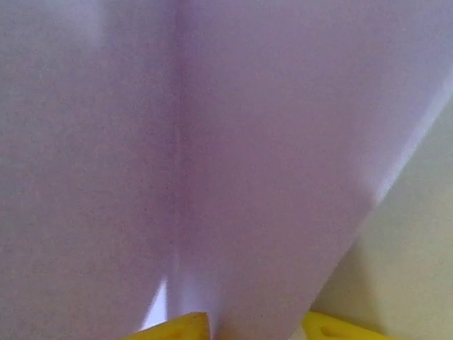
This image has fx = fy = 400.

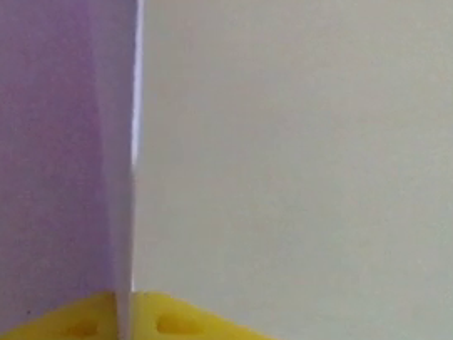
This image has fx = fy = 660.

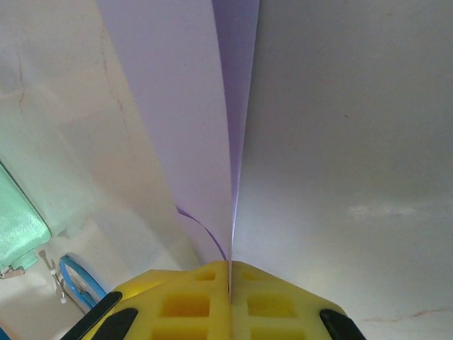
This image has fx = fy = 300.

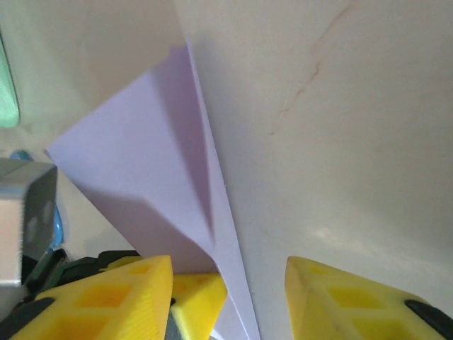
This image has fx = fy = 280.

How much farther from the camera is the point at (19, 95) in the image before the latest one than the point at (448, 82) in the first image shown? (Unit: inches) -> 6.9 inches
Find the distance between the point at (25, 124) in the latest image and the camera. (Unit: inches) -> approx. 13.5 inches
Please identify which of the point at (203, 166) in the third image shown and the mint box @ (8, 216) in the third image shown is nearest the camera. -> the point at (203, 166) in the third image shown
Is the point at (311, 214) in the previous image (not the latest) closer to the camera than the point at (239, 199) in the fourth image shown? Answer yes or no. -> yes
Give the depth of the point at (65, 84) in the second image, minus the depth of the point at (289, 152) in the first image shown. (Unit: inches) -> 4.3 inches
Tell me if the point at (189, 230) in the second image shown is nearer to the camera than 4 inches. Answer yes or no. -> no
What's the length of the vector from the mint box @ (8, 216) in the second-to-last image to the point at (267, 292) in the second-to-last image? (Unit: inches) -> approx. 18.1 inches
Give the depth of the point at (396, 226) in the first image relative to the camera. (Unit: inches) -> approx. 2.8 inches
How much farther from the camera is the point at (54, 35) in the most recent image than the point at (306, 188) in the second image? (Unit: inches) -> 1.5 inches
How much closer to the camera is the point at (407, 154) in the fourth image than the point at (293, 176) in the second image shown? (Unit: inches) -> 3.9 inches
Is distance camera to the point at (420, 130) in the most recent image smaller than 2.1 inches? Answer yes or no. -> no
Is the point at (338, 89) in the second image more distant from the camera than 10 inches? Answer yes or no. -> no
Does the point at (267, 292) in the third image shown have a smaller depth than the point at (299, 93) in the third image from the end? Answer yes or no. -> yes
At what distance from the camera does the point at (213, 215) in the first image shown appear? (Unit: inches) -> approx. 3.4 inches
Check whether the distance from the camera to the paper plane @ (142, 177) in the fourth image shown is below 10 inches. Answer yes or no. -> yes
